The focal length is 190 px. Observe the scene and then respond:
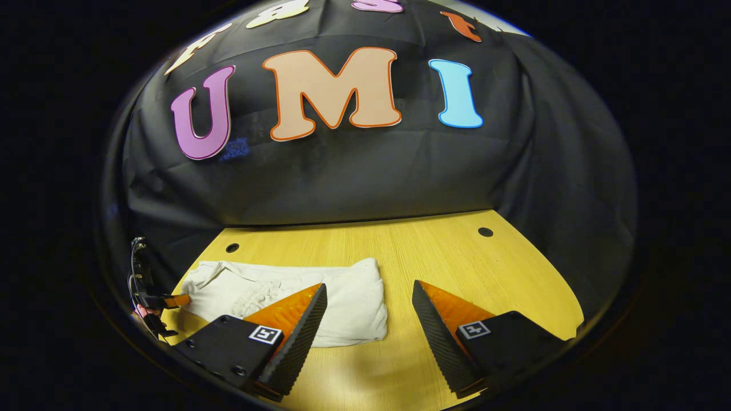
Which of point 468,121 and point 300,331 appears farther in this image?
point 468,121

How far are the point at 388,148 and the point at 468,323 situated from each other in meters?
0.497

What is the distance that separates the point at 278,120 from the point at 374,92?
27.3 centimetres

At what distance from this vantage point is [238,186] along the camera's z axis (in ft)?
1.591

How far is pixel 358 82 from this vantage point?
0.375m

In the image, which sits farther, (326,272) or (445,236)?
(445,236)

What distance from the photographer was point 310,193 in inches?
21.46

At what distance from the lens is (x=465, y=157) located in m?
0.512

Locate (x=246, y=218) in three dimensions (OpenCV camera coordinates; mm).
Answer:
(-430, 32, 560)

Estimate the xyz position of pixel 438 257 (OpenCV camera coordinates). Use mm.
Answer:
(200, 149, 468)

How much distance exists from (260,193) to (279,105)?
0.312 m

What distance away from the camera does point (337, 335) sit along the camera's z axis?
26.7 centimetres

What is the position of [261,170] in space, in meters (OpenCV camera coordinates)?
(-0.313, -0.136, 0.474)

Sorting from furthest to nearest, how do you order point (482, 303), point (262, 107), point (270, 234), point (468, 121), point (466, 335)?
point (270, 234)
point (468, 121)
point (262, 107)
point (482, 303)
point (466, 335)

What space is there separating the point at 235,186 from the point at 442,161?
2.195 feet

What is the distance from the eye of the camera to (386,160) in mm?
509

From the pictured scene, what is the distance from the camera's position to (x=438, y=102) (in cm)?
42.2

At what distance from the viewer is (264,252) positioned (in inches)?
19.97

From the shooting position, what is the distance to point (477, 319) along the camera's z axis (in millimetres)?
78

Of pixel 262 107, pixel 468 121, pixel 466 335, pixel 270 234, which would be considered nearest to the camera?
pixel 466 335

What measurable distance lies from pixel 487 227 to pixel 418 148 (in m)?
0.414

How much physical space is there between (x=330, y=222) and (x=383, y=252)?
24.8cm
